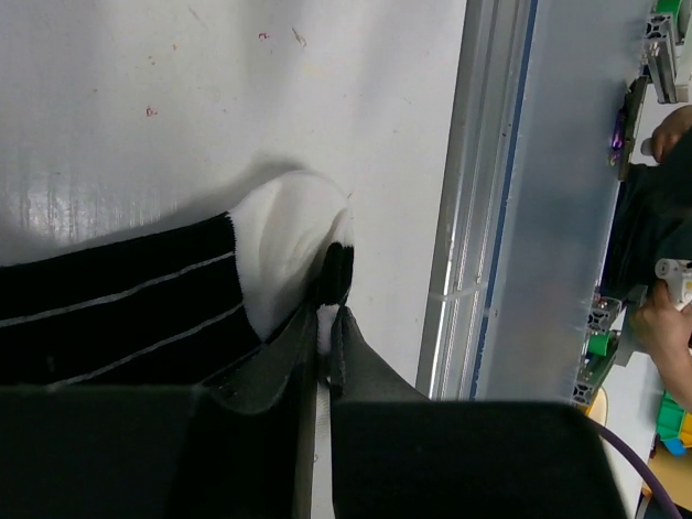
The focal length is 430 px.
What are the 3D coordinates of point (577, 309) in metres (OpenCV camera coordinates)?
(0.312, 0.067, 0.575)

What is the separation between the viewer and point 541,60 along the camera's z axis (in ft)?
0.953

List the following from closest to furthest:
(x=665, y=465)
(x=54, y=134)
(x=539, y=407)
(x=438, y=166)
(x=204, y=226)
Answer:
1. (x=539, y=407)
2. (x=54, y=134)
3. (x=204, y=226)
4. (x=438, y=166)
5. (x=665, y=465)

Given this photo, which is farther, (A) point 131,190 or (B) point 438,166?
(B) point 438,166

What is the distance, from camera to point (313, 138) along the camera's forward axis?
0.150 meters

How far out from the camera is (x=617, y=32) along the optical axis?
0.463m

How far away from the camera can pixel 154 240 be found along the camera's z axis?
0.109 meters

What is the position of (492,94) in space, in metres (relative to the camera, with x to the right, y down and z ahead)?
(0.085, -0.097, 0.252)

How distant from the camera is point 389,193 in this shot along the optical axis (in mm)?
192

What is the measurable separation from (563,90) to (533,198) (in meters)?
0.095

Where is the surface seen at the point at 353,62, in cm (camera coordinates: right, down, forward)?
(0.3, -7.3, 15.9)

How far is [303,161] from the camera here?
149 mm

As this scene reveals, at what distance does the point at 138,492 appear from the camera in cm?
2.9

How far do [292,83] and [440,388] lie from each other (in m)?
0.208

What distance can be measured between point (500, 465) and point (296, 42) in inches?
5.43

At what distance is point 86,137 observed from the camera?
0.096 metres

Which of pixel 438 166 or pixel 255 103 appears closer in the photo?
pixel 255 103

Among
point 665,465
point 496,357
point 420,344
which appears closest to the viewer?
point 420,344

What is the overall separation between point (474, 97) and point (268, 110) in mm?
147

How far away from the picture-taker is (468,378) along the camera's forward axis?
0.303 meters

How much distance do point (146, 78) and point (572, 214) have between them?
0.442 m

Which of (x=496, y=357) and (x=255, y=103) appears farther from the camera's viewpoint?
(x=496, y=357)

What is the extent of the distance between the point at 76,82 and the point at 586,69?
0.428 metres
